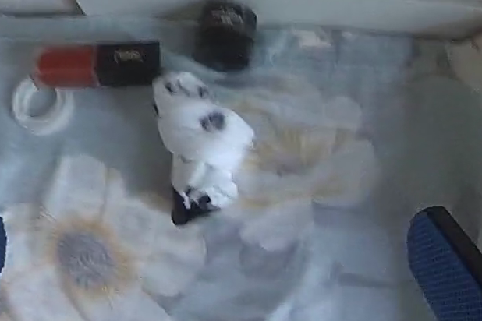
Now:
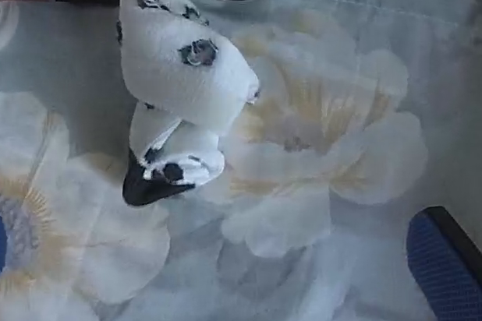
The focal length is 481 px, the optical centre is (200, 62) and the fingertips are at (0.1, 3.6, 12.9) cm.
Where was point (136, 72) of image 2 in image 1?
[172, 138]
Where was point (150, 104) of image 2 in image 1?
[184, 157]
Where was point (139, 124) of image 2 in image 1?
[178, 171]
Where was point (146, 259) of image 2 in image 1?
[190, 262]
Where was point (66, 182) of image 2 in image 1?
[127, 216]
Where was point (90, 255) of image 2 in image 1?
[150, 264]
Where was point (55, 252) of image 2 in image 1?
[125, 266]
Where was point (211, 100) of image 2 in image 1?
[224, 150]
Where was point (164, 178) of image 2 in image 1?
[199, 205]
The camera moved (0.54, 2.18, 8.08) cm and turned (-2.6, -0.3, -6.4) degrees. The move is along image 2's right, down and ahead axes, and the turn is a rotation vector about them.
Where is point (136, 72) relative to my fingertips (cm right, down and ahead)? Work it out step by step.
Match in image 1: (172, 138)
Lens distortion: small
Without the rotation = (172, 138) rotated by (2.6, 0.3, 6.4) degrees = (168, 112)
Shift in y = 112 - 72 = 40 px
Pixels from centre = 112 - 62 = 50 px
Depth = (focal length * move down - pixels from centre * move ahead) / shift = (481 * 2.18 - 50 * 8.08) / 40 = (1048.58 - 404) / 40 = 644.58 / 40 = 16.1 cm
Right of the camera = (x - centre x) * depth / focal length = (136 - 200) * 16.1 / 481 = -2.1 cm
Down from the camera = (y - centre y) * depth / focal length = (72 - 62) * 16.1 / 481 = 0.3 cm
From the fingertips = (right, down, depth) - fingertips = (-2.1, 0.3, 16.1) - (0.1, 3.6, 12.9) = (-2.2, -3.3, 3.2) cm
Is that point where the fingertips would close? no
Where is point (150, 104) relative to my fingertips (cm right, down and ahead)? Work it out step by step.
Match in image 1: (184, 157)
Lens distortion: small
Without the rotation = (184, 157) rotated by (2.6, 0.3, 6.4) degrees = (177, 132)
Shift in y = 132 - 104 = 28 px
Pixels from centre = 132 - 62 = 70 px
Depth = (focal length * move down - pixels from centre * move ahead) / shift = (481 * 2.18 - 70 * 8.08) / 28 = (1048.58 - 565.6) / 28 = 482.98 / 28 = 17.2 cm
Right of the camera = (x - centre x) * depth / focal length = (150 - 200) * 17.2 / 481 = -1.8 cm
Down from the camera = (y - centre y) * depth / focal length = (104 - 62) * 17.2 / 481 = 1.5 cm
From the fingertips = (right, down, depth) - fingertips = (-1.8, 1.5, 17.2) - (0.1, 3.6, 12.9) = (-1.9, -2.1, 4.3) cm
Is that point where the fingertips would close? no
